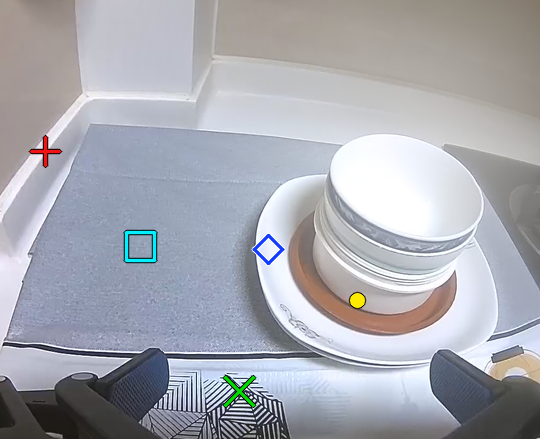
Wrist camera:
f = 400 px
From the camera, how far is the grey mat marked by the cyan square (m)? 0.353
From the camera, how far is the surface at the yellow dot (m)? 0.272
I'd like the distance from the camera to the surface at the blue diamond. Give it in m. 0.310
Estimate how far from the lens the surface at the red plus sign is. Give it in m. 0.409
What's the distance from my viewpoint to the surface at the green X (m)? 0.257
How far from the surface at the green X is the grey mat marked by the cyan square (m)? 0.164
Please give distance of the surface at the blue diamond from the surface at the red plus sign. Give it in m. 0.294
